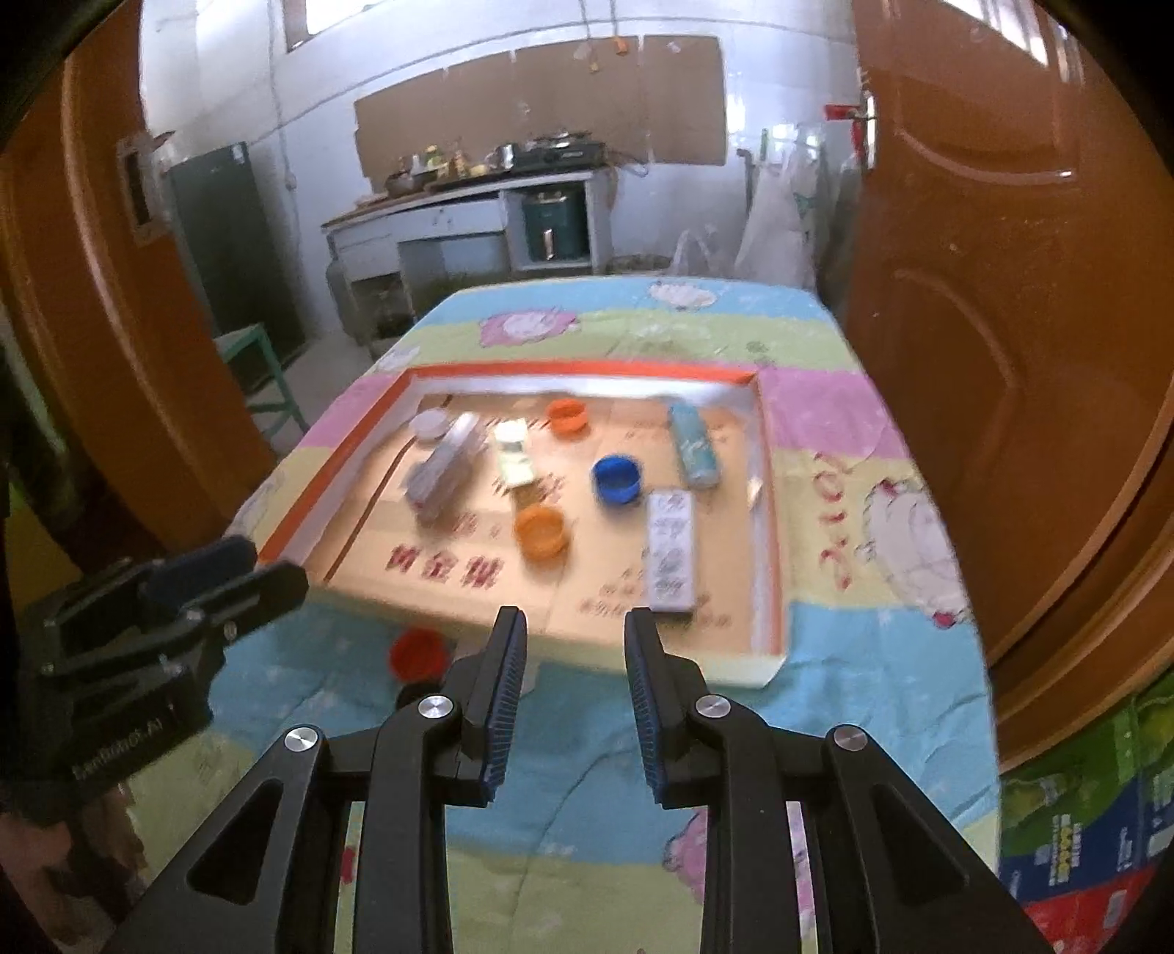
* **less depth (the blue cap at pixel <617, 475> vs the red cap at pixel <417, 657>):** red cap
